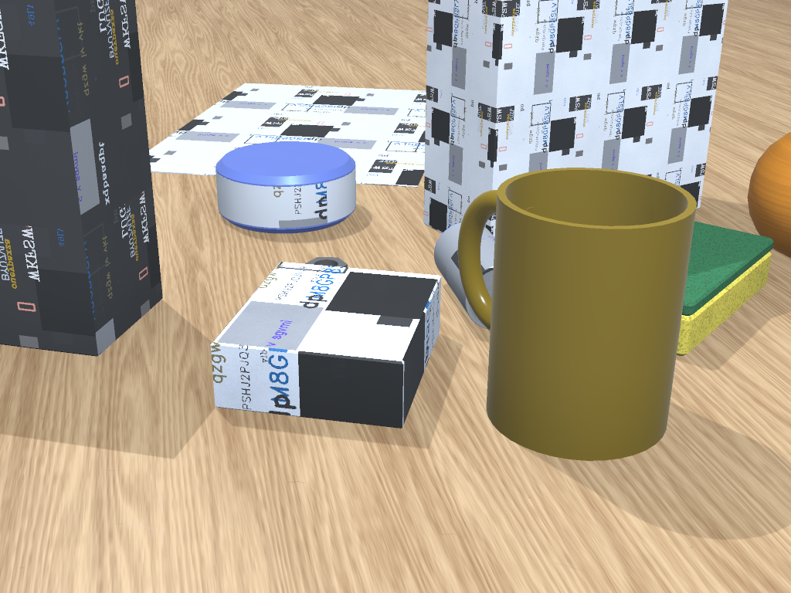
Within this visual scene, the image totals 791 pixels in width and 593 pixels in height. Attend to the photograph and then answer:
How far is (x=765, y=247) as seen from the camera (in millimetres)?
507

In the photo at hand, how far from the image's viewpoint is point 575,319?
35.3cm

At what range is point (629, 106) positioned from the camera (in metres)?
0.577

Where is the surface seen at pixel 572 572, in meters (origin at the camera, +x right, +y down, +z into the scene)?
(0.056, 0.086, 0.316)

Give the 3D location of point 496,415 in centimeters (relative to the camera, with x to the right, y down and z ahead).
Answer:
(3.9, 4.6, 39.3)

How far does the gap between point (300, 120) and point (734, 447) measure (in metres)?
0.543

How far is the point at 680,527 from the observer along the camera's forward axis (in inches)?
13.29

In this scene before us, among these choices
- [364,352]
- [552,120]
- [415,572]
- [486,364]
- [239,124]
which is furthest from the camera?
[239,124]

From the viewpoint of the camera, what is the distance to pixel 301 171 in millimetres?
590

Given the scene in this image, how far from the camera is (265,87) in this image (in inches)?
37.74

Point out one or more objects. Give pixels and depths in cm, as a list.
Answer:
- box (329, 344): 39.5 cm
- can (286, 187): 57.8 cm

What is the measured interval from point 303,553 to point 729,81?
82.4cm

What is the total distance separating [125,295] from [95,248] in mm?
37

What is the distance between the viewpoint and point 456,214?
579mm

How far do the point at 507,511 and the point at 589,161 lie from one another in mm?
284

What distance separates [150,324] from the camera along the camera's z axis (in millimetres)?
479

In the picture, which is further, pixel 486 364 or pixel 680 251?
pixel 486 364

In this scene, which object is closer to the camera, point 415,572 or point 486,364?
point 415,572
